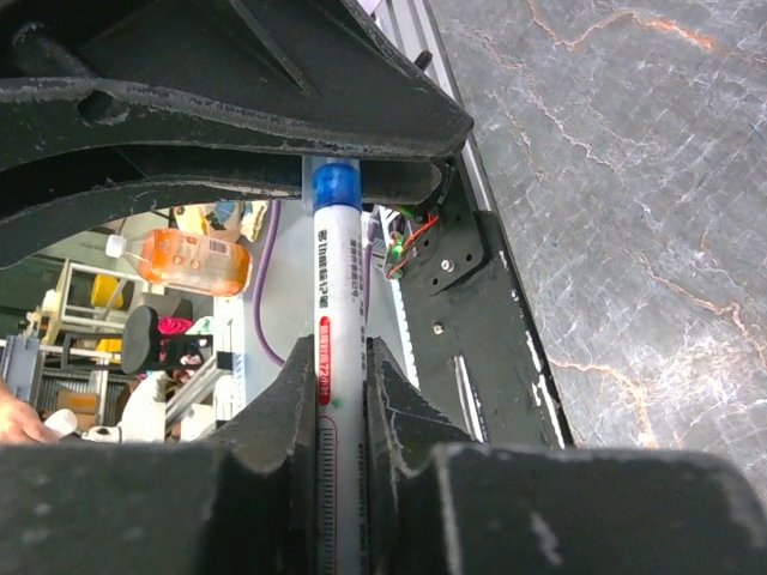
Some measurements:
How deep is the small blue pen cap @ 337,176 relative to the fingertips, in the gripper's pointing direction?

Approximately 0.018 m.

